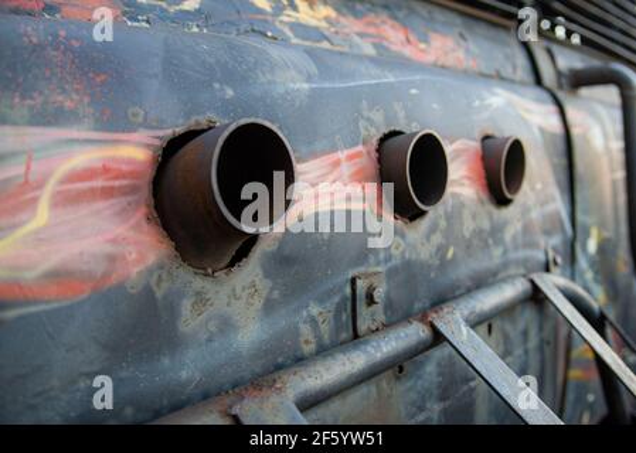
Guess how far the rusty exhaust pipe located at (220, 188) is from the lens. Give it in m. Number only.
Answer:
0.778
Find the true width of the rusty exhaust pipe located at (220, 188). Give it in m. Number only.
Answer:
0.097
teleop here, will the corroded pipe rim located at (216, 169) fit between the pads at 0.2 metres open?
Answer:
yes
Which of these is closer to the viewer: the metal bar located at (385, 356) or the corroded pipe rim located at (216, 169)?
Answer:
corroded pipe rim
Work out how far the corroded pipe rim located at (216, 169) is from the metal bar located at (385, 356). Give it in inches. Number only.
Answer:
11.2
